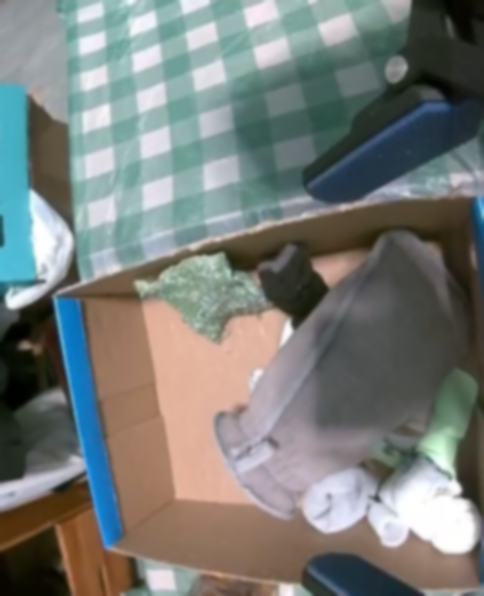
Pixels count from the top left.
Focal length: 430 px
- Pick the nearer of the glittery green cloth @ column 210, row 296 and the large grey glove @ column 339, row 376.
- the large grey glove
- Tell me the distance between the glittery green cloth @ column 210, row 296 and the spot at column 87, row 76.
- 34.2 cm
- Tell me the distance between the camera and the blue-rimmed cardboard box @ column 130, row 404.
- 37.1 cm
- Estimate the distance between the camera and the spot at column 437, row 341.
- 26.4 cm
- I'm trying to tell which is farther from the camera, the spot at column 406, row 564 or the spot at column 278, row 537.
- the spot at column 278, row 537
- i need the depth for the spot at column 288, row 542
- 29.0 cm
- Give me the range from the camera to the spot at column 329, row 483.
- 28.8 cm
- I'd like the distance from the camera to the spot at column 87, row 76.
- 44.6 cm
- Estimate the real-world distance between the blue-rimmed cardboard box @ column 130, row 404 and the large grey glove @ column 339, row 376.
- 20.0 cm
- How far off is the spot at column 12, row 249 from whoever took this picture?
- 53.2 cm
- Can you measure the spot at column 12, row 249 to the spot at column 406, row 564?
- 58.4 cm
